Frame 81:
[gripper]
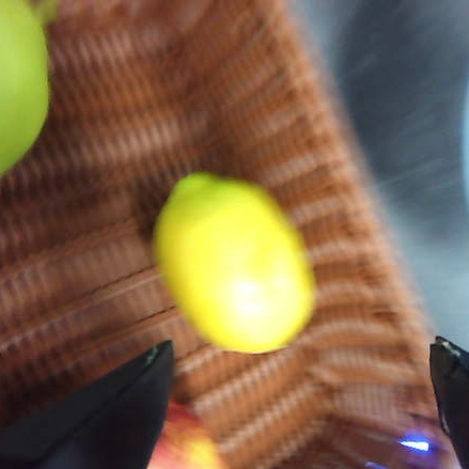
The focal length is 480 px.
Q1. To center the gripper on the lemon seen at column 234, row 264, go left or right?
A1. Left.

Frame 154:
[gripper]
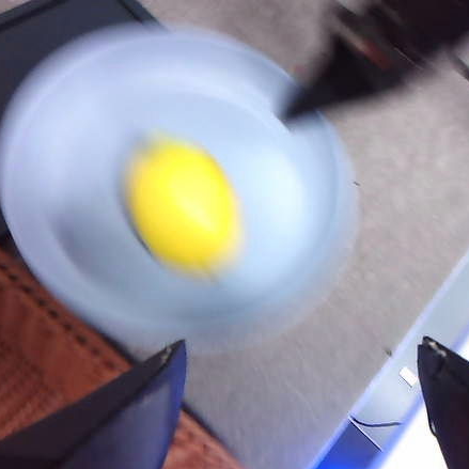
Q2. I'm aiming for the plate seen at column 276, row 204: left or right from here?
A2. Left.

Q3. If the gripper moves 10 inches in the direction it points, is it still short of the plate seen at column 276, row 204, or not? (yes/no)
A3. No.

